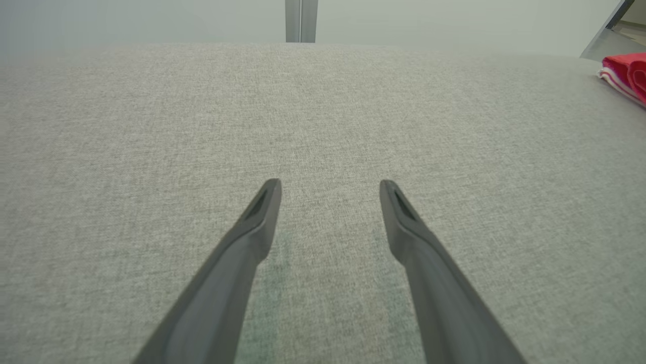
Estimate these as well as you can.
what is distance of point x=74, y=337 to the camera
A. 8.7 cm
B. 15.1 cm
A. 8.7 cm
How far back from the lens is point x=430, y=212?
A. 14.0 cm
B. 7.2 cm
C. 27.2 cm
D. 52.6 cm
A. 14.0 cm
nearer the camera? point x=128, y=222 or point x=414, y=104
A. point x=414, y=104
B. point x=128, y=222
B. point x=128, y=222
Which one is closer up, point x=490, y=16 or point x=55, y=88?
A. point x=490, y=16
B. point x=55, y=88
B. point x=55, y=88
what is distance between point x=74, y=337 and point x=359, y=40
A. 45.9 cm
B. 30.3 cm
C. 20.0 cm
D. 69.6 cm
D. 69.6 cm
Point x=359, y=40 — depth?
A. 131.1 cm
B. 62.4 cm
B. 62.4 cm
